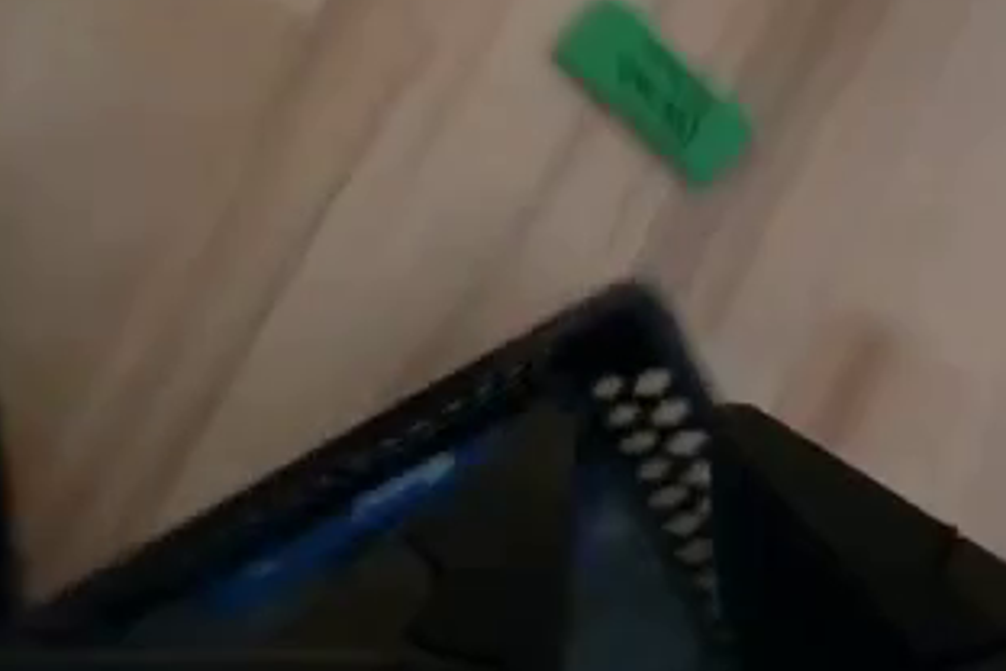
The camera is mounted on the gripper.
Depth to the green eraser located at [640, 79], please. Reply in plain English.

Along the camera's viewing axis, the green eraser located at [640, 79] is 24.8 cm out.

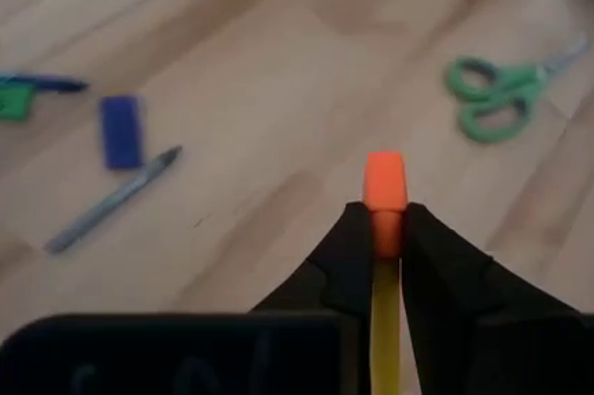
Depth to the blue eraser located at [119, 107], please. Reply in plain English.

Along the camera's viewing axis, the blue eraser located at [119, 107] is 27.4 cm out.

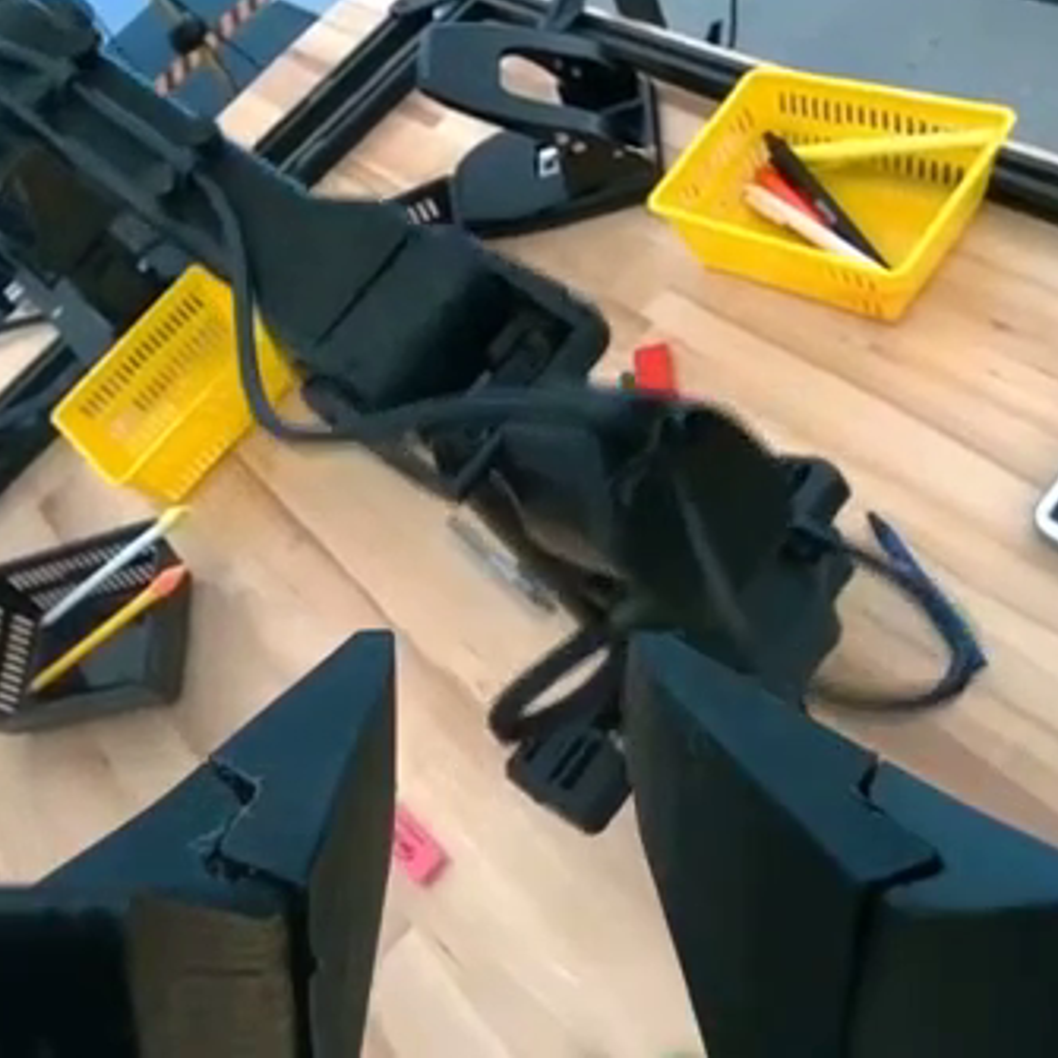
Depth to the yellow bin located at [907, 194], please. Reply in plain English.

Along the camera's viewing axis, the yellow bin located at [907, 194] is 56.4 cm out.

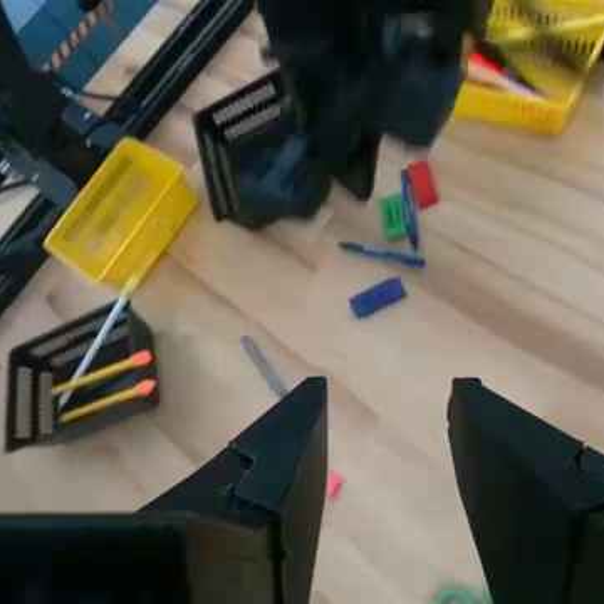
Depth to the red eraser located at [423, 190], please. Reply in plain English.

Along the camera's viewing axis, the red eraser located at [423, 190] is 51.5 cm out.

